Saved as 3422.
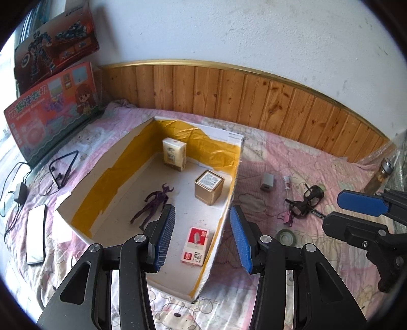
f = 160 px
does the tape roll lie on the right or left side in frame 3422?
Right
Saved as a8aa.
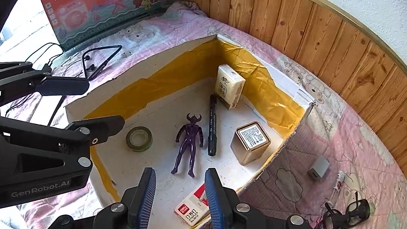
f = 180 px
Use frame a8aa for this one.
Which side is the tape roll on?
Left
